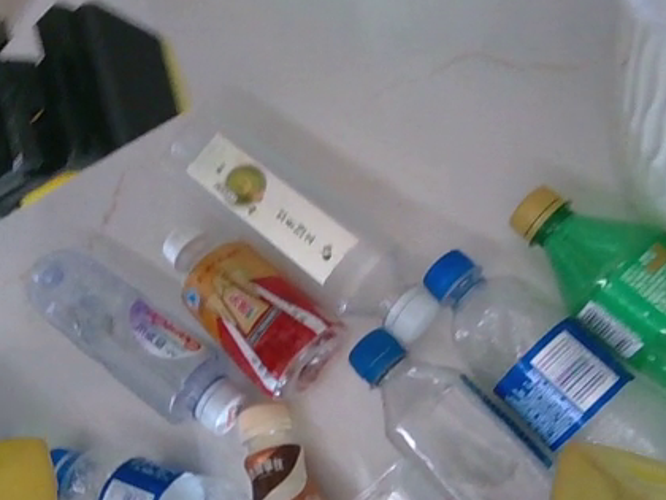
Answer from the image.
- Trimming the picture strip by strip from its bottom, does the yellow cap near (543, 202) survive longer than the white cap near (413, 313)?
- Yes.
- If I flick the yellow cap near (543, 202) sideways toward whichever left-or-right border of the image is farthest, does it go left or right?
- Left.
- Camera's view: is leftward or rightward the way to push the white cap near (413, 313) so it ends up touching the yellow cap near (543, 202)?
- Rightward.
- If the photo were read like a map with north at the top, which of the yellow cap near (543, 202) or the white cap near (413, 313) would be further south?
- The white cap.
